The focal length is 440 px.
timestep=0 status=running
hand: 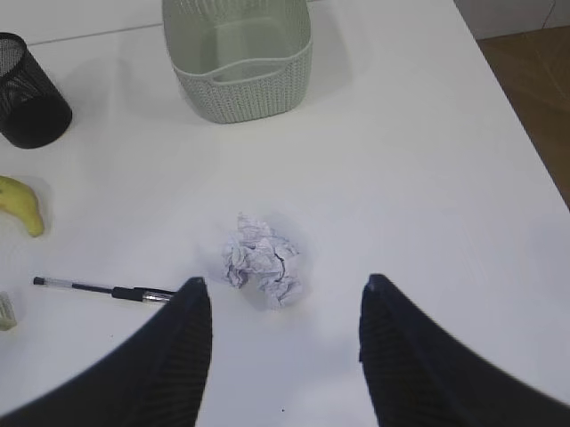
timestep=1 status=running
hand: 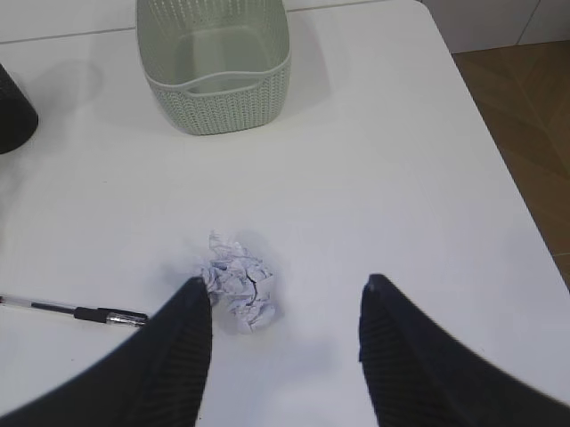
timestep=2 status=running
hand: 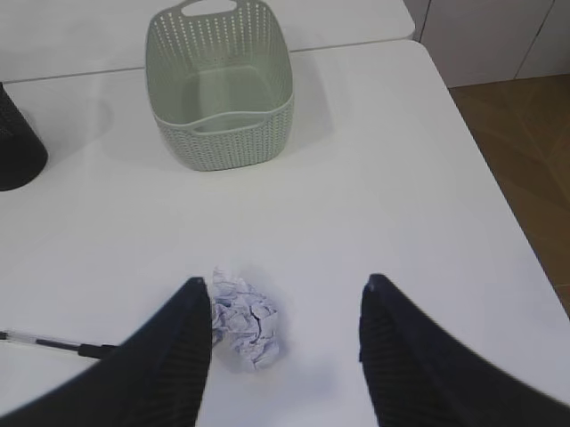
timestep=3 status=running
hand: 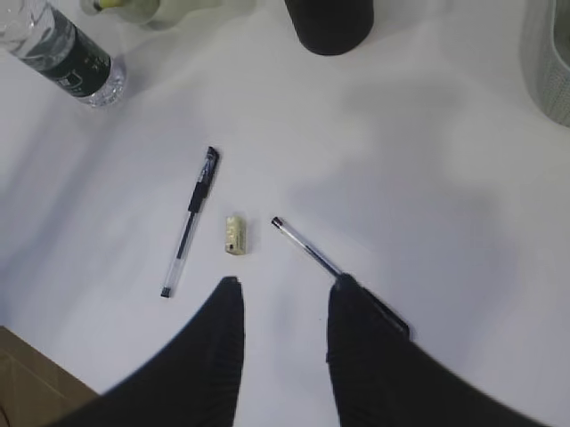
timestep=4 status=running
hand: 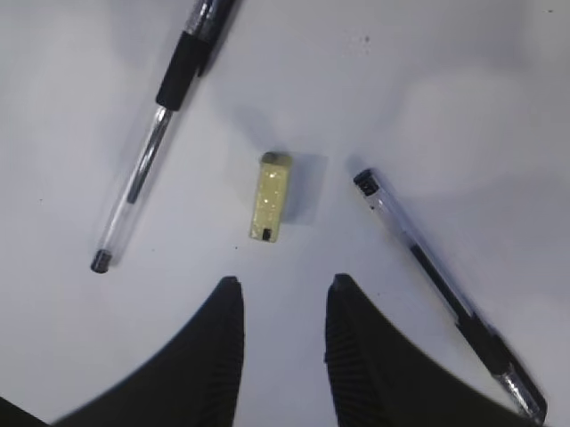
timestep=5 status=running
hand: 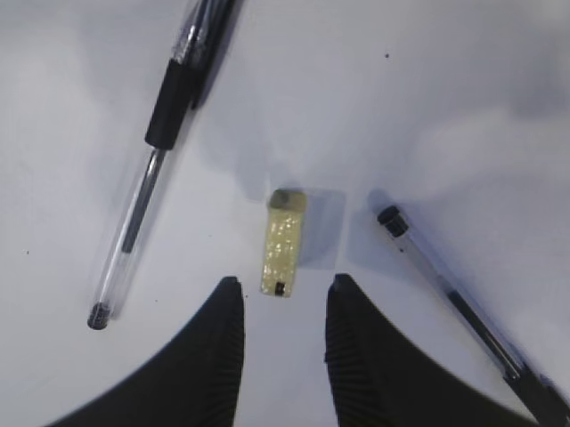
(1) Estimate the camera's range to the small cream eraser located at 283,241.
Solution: 0.145 metres.
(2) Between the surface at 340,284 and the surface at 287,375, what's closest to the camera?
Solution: The surface at 340,284.
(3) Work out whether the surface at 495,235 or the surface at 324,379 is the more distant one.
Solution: The surface at 324,379.
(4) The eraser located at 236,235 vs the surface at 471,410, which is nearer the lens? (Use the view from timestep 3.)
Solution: The surface at 471,410.
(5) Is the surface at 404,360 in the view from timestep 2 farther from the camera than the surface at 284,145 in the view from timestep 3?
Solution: No.
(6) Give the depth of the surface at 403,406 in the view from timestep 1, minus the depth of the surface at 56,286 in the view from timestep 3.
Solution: -0.370 metres.
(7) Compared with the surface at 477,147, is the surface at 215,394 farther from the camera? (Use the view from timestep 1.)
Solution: No.
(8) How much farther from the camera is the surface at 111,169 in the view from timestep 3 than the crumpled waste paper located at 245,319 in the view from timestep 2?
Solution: 0.111 metres.
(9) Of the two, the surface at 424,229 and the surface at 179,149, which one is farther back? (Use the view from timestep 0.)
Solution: The surface at 179,149.
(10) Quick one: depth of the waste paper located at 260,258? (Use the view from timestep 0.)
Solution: 0.377 metres.
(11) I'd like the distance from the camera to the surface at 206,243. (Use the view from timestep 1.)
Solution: 0.428 metres.
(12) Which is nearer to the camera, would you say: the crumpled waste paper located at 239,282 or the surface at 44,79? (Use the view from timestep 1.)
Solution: The crumpled waste paper located at 239,282.
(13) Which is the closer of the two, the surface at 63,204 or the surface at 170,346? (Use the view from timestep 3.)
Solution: The surface at 170,346.
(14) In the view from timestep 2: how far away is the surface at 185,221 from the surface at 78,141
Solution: 0.190 metres.
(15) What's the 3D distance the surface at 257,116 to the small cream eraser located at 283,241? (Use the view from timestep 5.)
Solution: 0.045 metres.
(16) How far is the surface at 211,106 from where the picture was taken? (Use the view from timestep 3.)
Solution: 0.463 metres.
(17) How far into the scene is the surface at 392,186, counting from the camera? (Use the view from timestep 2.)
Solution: 0.487 metres.
